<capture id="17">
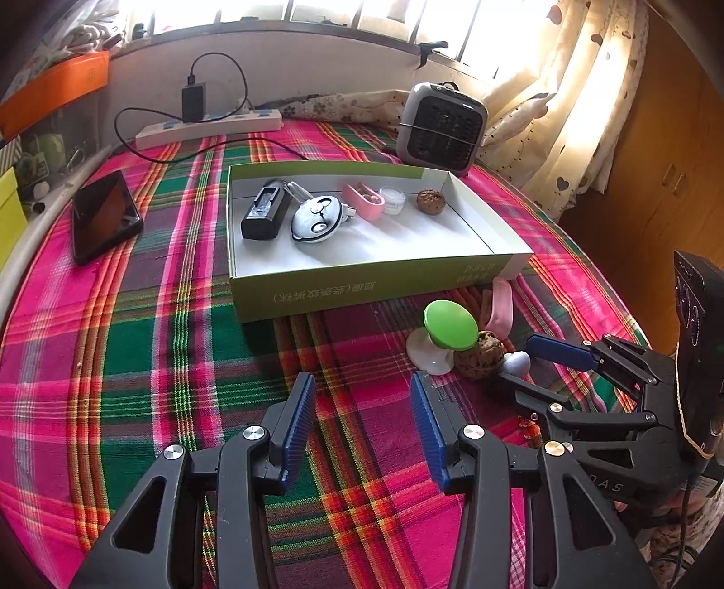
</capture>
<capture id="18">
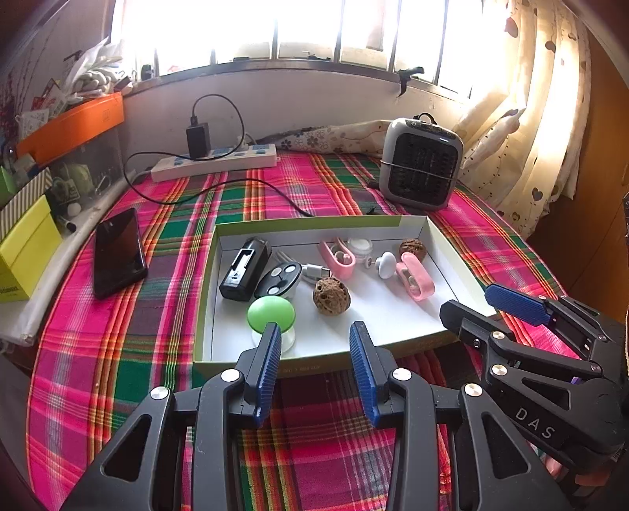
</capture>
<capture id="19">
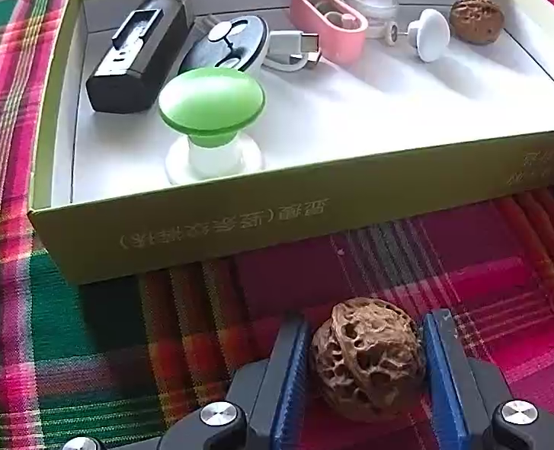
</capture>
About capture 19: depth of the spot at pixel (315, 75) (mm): 199
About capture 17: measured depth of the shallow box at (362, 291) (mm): 165
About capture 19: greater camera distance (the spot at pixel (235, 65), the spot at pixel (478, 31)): spot at pixel (478, 31)
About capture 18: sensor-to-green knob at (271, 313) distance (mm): 162
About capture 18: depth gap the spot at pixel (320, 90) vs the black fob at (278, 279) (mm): 237
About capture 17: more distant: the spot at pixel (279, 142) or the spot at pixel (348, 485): spot at pixel (279, 142)
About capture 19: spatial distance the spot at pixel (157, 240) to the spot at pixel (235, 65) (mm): 76
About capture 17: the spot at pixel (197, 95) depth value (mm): 285
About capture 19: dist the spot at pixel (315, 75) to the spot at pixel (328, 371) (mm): 135
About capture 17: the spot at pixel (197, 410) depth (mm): 114
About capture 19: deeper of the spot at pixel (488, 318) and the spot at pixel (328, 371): spot at pixel (488, 318)
